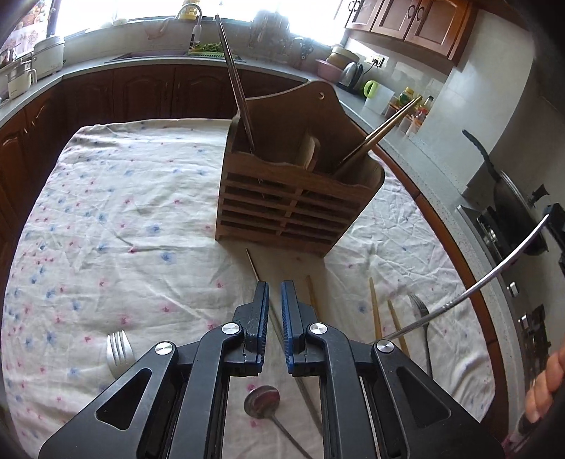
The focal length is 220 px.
Operator: Please tell me the depth of the spot at (184, 208) as seen from the camera.
Robot: The camera is 25.7 centimeters from the spot at (184, 208).
Operator: Not the pixel distance, the real one: how far is the wooden holder seen at (300, 198) from the metal chopstick seen at (255, 268)?
Robot: I'd say 9.3 centimeters.
Operator: I want to know how far the spot at (184, 208) is from the spot at (346, 74).
Robot: About 141.4 centimeters.
Operator: Tell me which of the spot at (454, 226) and the wooden holder seen at (300, 198) sits nearer to the lens.
Robot: The wooden holder seen at (300, 198) is closer to the camera.
Operator: Could you tell me how far apart the spot at (454, 226) and the spot at (416, 362) really are?
Robot: Roughly 36.1 centimeters.
Operator: How long would a straight line from the spot at (335, 286) to the spot at (199, 326) be?
Robot: roughly 16.4 centimeters
Operator: Give the depth of the metal chopstick seen at (255, 268) relative to the camera.
Robot: It's roughly 23.7 centimeters from the lens.
